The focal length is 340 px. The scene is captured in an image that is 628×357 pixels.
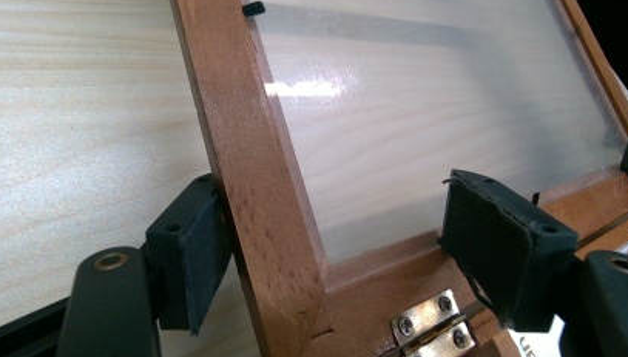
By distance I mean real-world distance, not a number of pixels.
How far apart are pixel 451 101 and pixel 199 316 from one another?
212mm

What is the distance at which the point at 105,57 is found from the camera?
132mm

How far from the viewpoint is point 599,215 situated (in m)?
0.149

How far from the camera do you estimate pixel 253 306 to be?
6.7 centimetres

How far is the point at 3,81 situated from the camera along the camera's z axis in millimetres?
113

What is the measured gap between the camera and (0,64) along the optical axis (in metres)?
0.115

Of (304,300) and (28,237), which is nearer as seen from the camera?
(304,300)

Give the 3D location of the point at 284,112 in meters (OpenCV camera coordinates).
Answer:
(-0.014, -0.032, 0.159)

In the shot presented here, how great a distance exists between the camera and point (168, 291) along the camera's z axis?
6.6 centimetres

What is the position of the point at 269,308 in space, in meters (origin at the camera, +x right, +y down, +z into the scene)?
(-0.009, 0.025, 0.066)

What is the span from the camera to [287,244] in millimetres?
72

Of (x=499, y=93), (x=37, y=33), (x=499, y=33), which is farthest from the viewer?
(x=499, y=33)

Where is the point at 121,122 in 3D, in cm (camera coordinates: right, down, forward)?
(-7.2, -2.1, 12.5)

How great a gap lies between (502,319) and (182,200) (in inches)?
2.99

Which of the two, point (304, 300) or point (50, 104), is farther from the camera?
point (50, 104)

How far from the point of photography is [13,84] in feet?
0.373

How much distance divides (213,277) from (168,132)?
2.96 inches

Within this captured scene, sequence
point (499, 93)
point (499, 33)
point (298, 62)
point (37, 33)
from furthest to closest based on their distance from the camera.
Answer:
1. point (499, 33)
2. point (499, 93)
3. point (298, 62)
4. point (37, 33)

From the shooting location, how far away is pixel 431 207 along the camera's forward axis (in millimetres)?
177

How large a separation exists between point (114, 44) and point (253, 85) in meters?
0.092

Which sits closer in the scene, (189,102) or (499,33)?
(189,102)

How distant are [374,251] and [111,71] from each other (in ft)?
0.428

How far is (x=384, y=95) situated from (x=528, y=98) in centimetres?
16.0
